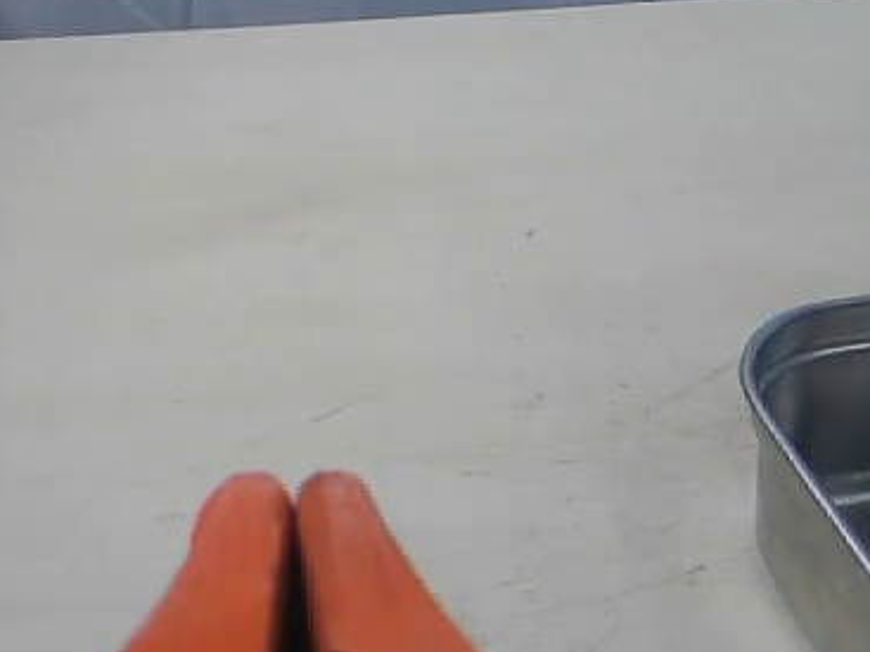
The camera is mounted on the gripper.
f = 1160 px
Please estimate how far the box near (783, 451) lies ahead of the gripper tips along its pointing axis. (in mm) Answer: The box near (783, 451) is 144 millimeters ahead.
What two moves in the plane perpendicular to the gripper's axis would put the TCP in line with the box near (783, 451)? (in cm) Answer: Shift 11.8 centimeters right and 7.0 centimeters down.
